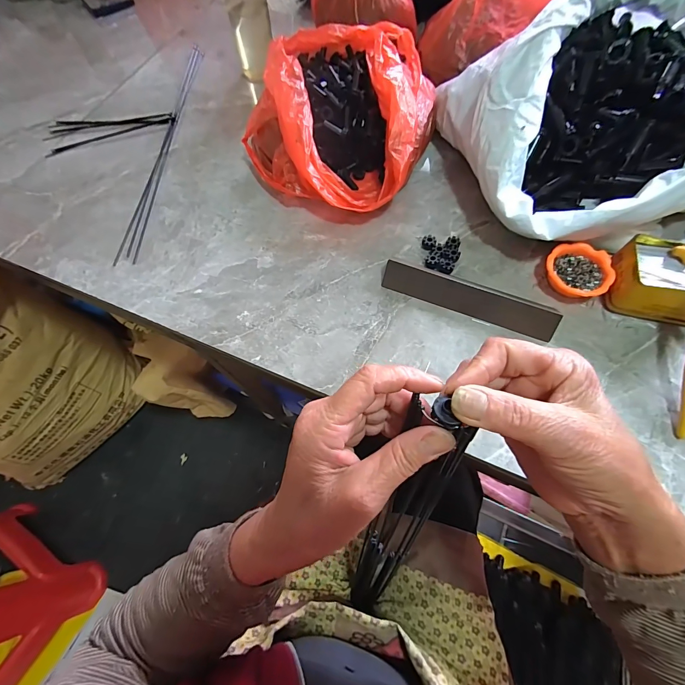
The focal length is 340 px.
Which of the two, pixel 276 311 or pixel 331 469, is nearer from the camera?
pixel 331 469

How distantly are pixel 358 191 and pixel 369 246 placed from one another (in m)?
0.097

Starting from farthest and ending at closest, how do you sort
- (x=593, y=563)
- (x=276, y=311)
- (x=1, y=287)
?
(x=1, y=287) → (x=276, y=311) → (x=593, y=563)

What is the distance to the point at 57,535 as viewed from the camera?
1101 mm

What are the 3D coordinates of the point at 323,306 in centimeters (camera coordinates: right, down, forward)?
(-2.6, -4.8, 45.1)

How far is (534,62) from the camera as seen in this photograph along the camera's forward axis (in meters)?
0.413

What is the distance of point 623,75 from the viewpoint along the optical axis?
44.2 centimetres

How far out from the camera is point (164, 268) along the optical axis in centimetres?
48.8

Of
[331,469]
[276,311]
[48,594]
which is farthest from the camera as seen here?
[48,594]

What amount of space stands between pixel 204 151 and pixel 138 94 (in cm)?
21.4

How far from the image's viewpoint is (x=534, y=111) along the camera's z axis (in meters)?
0.420

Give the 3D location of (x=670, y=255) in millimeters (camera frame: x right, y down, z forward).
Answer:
(395, -105, 414)

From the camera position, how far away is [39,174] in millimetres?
581

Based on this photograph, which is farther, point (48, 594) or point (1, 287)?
point (48, 594)

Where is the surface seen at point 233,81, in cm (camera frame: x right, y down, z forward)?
(-21.4, -51.3, 67.5)

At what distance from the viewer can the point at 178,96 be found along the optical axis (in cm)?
64.9

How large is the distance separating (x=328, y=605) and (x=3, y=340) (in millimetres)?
970

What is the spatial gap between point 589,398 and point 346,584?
1.429 feet

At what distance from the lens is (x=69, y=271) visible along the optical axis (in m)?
0.490

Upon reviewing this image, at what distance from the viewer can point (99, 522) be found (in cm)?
112.2

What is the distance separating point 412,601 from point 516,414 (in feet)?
1.320

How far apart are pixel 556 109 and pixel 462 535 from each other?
59.2cm

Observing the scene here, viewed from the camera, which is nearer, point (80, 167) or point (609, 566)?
point (609, 566)
